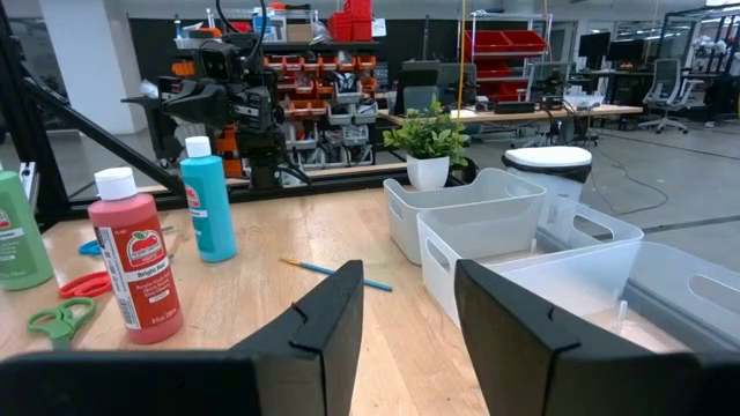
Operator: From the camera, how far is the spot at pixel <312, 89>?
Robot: About 2.36 m
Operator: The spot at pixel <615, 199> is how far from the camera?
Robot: About 3.08 m
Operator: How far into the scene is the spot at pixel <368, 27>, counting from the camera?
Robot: About 2.37 m
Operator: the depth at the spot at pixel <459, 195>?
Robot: About 0.57 m
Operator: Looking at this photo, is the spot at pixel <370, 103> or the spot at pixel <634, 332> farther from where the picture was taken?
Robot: The spot at pixel <370, 103>
